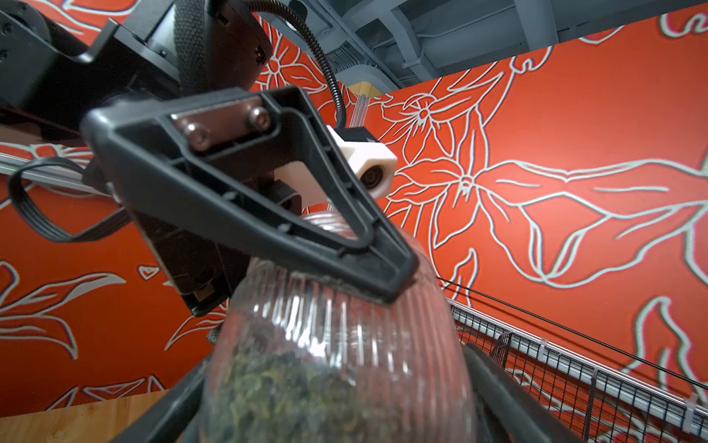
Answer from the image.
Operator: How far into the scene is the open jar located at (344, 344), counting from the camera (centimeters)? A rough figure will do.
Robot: 7 centimeters from the camera.
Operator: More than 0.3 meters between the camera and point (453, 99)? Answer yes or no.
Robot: Yes.
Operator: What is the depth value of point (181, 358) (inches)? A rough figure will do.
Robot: Approximately 27 inches.
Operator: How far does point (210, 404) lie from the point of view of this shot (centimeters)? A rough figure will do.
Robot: Approximately 7 centimeters.
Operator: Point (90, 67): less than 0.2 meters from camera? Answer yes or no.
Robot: Yes.
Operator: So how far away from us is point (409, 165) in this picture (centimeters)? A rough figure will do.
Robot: Somewhere near 72 centimeters.
